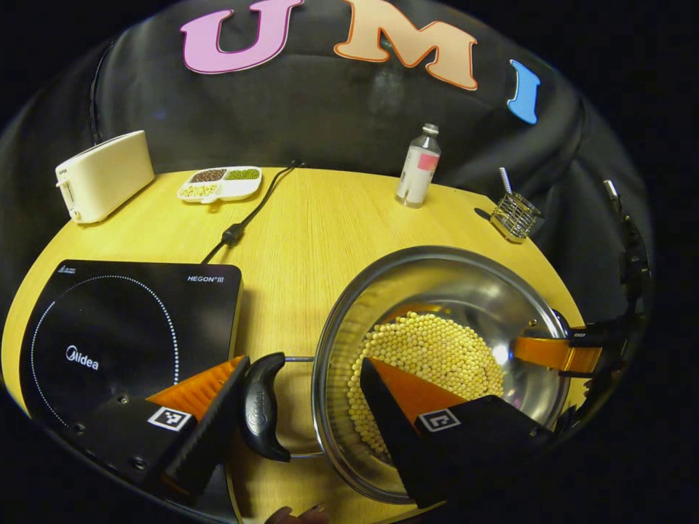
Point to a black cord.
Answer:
[249,215]

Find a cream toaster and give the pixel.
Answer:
[103,175]

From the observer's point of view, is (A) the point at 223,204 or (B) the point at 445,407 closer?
(B) the point at 445,407

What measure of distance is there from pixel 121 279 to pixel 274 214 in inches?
9.65

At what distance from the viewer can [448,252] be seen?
20.3 centimetres

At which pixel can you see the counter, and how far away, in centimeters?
(307, 233), 31.0 centimeters

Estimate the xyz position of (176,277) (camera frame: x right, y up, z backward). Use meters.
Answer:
(-0.130, -0.013, -0.141)

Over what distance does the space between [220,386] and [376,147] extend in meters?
0.570

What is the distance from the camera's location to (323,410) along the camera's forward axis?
94 millimetres

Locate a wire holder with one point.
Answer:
(515, 215)

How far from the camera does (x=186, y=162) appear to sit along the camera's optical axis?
453mm

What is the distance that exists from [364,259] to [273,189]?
0.799 ft

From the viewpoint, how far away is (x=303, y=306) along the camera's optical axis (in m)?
0.219

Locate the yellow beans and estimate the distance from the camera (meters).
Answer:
(438, 349), 0.194 meters

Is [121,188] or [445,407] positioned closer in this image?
[445,407]

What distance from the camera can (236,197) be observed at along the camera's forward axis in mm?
336

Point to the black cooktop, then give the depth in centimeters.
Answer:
(125, 327), 9.8 centimeters

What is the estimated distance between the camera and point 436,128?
32.8cm

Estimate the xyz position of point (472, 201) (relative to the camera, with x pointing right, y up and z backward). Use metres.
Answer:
(0.328, 0.175, -0.533)

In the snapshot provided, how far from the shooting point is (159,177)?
0.401 metres

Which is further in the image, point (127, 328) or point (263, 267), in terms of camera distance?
point (263, 267)

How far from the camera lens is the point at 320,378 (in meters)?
0.106

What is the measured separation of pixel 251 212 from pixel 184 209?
12.8 centimetres
